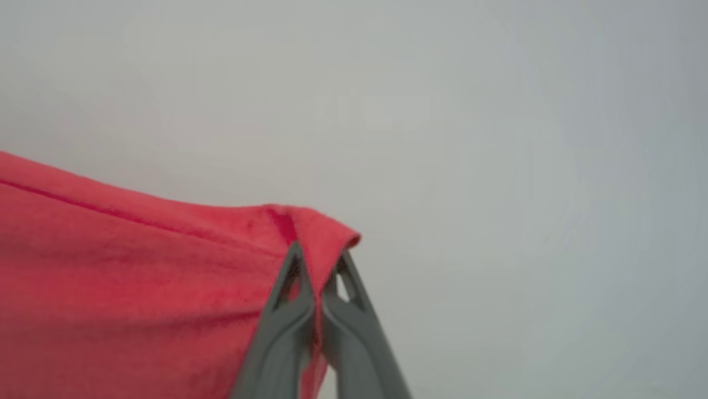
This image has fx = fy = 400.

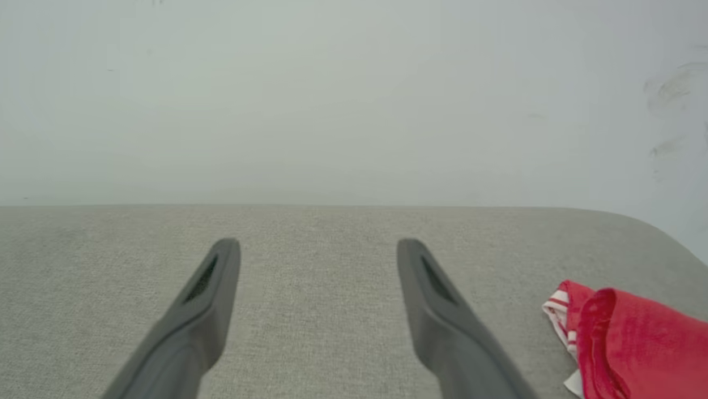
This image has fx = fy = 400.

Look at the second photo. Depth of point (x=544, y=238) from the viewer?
approximately 442 mm
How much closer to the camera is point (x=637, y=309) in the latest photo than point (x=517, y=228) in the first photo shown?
126 mm
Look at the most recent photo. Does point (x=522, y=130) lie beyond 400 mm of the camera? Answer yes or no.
yes
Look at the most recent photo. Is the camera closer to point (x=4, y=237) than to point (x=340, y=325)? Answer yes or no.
no
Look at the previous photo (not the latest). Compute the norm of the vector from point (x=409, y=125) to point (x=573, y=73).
approximately 140 mm
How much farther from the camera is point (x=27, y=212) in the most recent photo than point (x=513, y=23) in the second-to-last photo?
173 mm
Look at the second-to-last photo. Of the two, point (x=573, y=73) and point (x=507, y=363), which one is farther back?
point (x=507, y=363)
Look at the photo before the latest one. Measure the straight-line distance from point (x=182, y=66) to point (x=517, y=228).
approximately 330 mm
